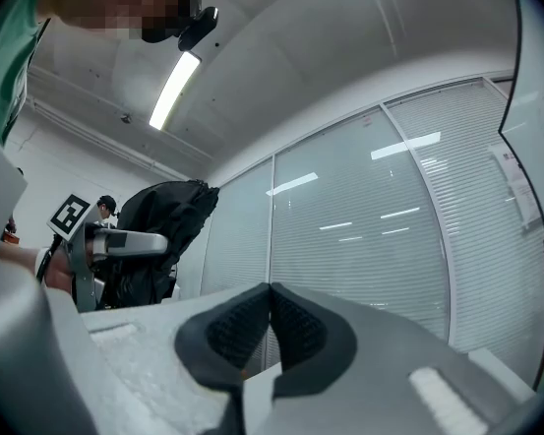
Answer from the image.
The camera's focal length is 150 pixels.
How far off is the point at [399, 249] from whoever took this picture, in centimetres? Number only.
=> 62.0
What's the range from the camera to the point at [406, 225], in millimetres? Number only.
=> 623
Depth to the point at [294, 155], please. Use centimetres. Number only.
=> 133.2
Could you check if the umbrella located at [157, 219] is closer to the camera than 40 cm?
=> Yep.
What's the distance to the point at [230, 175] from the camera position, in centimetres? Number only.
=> 203.6
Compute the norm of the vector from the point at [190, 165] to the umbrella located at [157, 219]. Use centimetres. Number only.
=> 335.5
